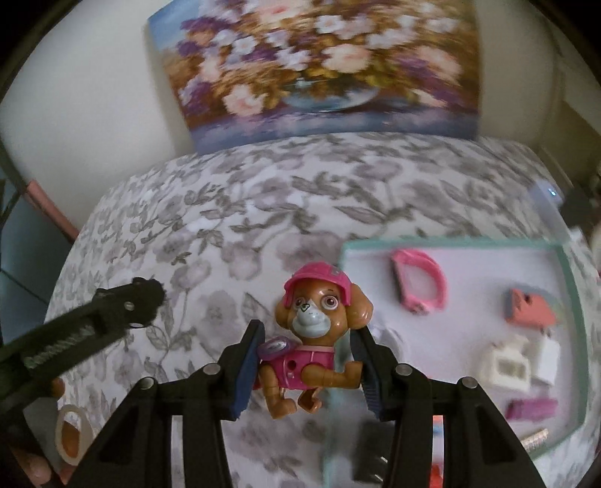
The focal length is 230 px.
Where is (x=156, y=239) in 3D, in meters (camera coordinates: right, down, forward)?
(-0.252, -0.042, 0.333)

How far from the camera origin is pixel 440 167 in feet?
0.928

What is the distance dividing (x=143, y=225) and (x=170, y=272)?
176 mm

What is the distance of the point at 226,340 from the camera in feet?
0.729

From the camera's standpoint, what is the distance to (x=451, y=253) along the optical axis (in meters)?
0.204

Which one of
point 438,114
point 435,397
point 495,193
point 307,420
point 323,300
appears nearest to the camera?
point 435,397

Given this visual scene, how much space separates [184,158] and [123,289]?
503 mm

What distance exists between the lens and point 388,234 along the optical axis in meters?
0.243

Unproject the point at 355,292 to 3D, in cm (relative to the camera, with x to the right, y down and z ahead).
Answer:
(2.5, 1.4, 10.9)

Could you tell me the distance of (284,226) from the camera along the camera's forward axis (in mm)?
281

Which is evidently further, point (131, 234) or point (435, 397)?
point (131, 234)

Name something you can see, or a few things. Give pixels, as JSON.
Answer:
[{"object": "teal tray", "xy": [571, 286]}]

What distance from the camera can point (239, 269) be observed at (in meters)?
0.263

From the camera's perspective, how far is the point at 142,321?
0.115 meters

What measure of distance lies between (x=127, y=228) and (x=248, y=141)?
1.050 ft

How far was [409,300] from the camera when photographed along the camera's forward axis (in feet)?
0.607

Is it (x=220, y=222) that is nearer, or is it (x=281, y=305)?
(x=281, y=305)

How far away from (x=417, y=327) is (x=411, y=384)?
0.445 ft
